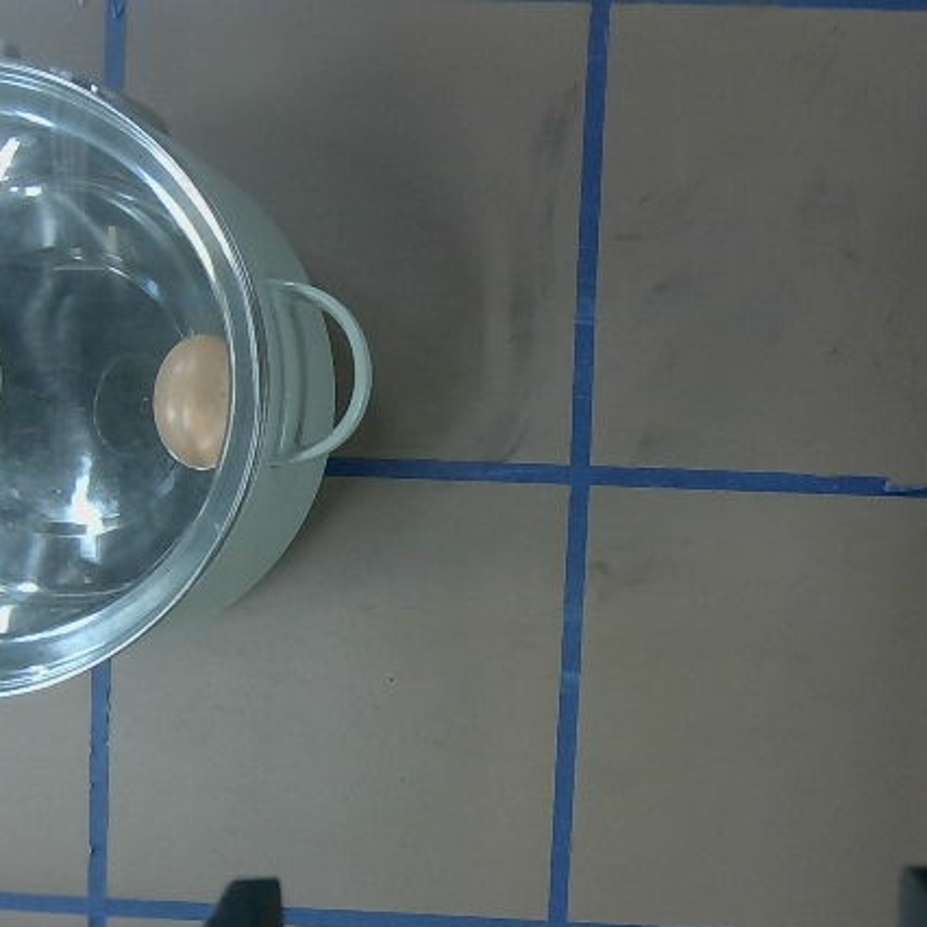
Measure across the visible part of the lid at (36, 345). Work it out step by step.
Physical size ≈ 23.3 cm
Opposite edges: (36, 70), (36, 686)
Size in the image = 686 − 70 = 616 px
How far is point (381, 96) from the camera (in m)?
0.498
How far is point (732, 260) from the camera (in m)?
0.499
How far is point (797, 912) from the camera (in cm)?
52.0
